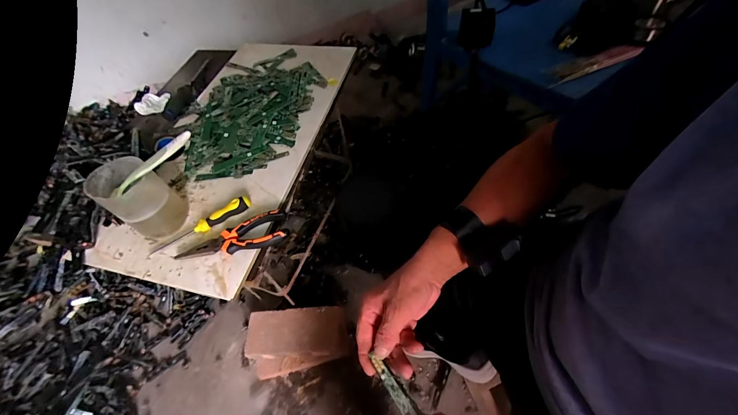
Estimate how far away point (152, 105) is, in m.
0.67
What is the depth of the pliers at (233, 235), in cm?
45.2
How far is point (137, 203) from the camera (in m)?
0.41
